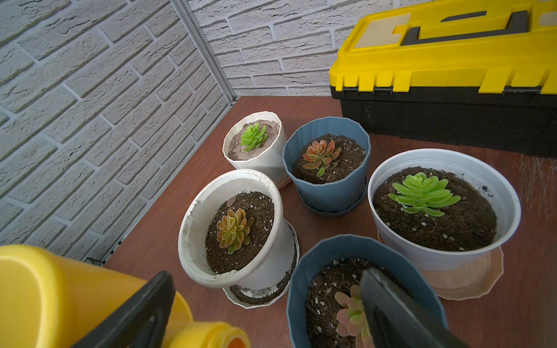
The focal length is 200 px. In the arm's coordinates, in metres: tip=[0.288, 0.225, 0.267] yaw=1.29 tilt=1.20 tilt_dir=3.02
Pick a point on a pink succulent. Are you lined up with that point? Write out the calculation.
Pink succulent: at (350, 313)
Spot straight below the gripper: (330, 321)
Error right in the picture ≈ 0.024 m
Error up in the picture ≈ 0.004 m
Picture right, in the arm's axes = (cos(yaw), sin(yaw)) = (cos(1.29), sin(1.29)) = (0.277, 0.961)
Picture up, in the arm's axes = (-sin(yaw), cos(yaw)) = (-0.961, 0.277)
Move = error right * picture right + error up * picture up = 0.024 * (0.277, 0.961) + 0.004 * (-0.961, 0.277) = (0.003, 0.024) m
New position = tip + move = (0.288, 0.225) + (0.003, 0.024) = (0.291, 0.249) m
Length of the move = sqrt(0.003^2 + 0.024^2) = 0.024 m
Lined up (within 0.02 m)? 0.024 >= 0.02, so no
